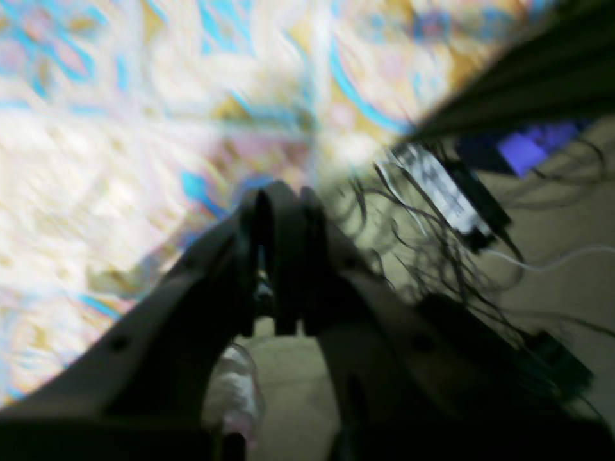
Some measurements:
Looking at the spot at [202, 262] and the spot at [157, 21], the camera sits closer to the spot at [202, 262].
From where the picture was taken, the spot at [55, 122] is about 0.161 metres away.
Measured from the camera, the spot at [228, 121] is 0.158 metres away.
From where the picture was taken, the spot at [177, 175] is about 0.165 metres away.
